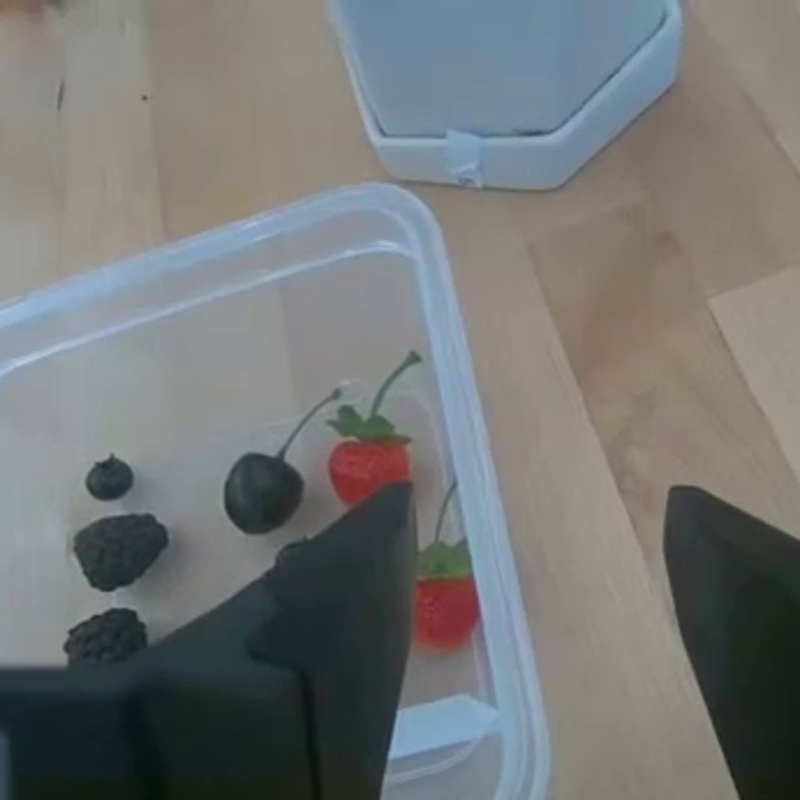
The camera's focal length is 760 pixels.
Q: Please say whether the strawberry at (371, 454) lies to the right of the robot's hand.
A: No.
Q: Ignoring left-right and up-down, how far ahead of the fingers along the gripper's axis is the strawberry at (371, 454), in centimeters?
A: Approx. 11.1cm.
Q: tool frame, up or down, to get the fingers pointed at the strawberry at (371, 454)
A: Down.
